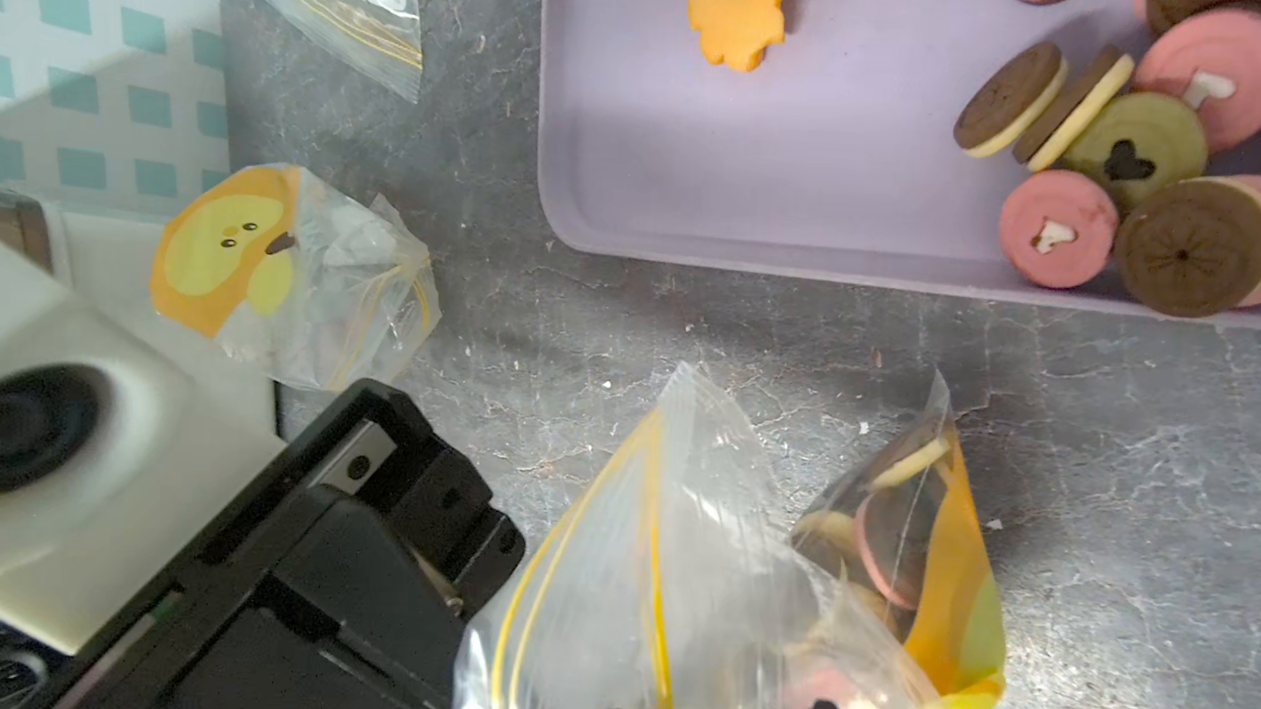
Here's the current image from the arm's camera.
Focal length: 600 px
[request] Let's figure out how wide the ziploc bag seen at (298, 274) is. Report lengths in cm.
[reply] 11.0 cm
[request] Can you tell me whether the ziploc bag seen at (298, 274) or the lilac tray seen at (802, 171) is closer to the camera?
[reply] The lilac tray
